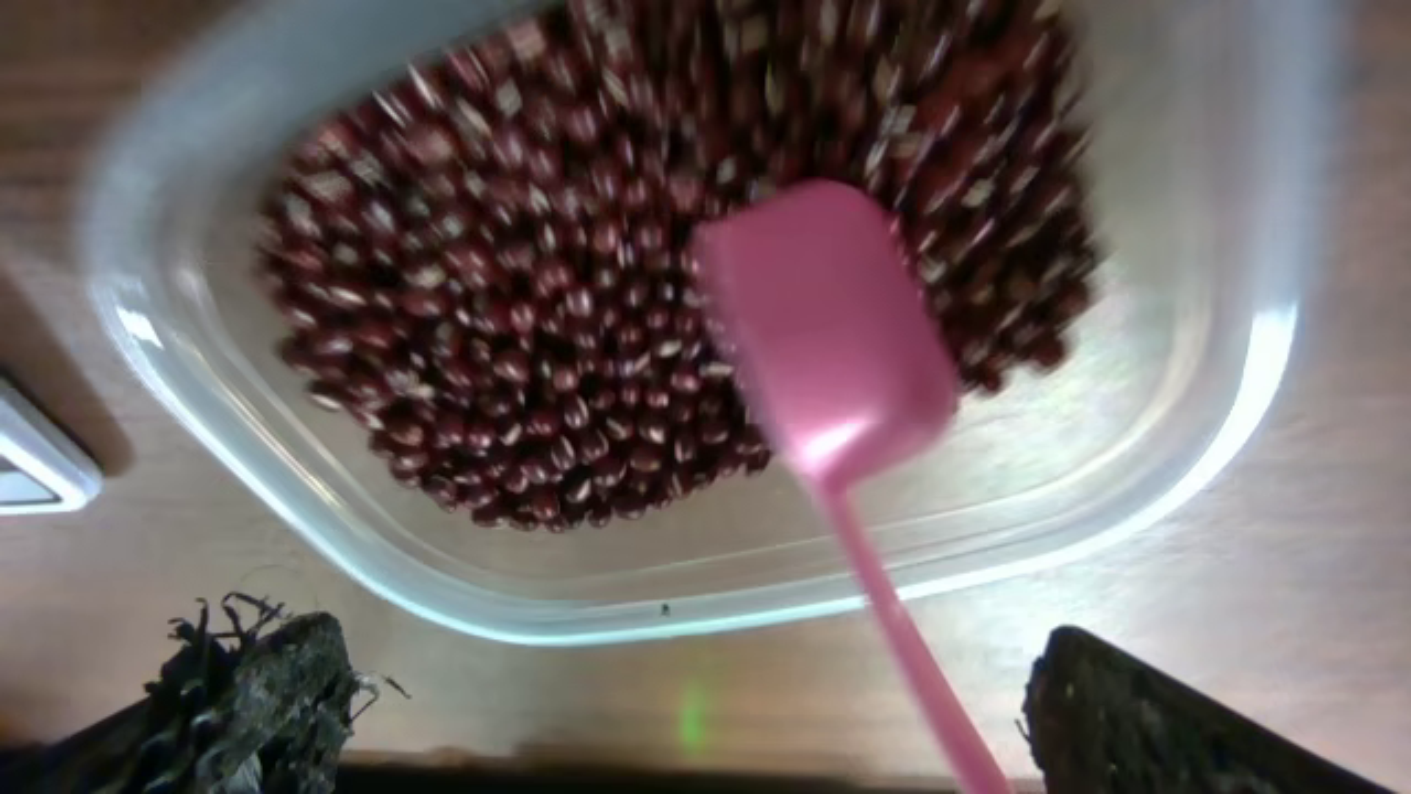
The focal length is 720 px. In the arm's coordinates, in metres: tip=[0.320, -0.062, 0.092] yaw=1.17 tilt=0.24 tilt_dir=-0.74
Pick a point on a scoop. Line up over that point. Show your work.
Scoop: pixel (821, 323)
Going straight down, the gripper lands at: (724, 405)
Offset right in the image: about 0.015 m
Offset up in the image: about 0.026 m
Image right, in the arm's axes = (cos(yaw), sin(yaw)) = (cos(1.17), sin(1.17)) = (0.390, 0.921)
Image up, in the arm's axes = (-sin(yaw), cos(yaw)) = (-0.921, 0.390)
Move = offset right * image right + offset up * image up = 0.015 * (0.390, 0.921) + 0.026 * (-0.921, 0.390) = (-0.018, 0.024) m
New position = tip + move = (0.320, -0.062) + (-0.018, 0.024) = (0.302, -0.038) m
Distance to move = sqrt((-0.018)^2 + 0.024^2) = 0.030 m
Lined up before moving (within 0.02 m)? 0.030 >= 0.02, so no
